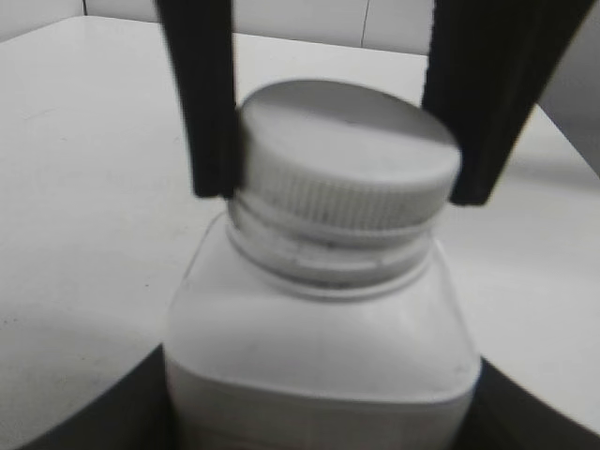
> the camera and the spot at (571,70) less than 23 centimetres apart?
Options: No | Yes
No
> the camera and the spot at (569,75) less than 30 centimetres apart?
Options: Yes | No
No
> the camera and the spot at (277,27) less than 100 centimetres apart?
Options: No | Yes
Yes
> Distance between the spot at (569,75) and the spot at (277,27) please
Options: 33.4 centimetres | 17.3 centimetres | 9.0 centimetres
33.4 centimetres
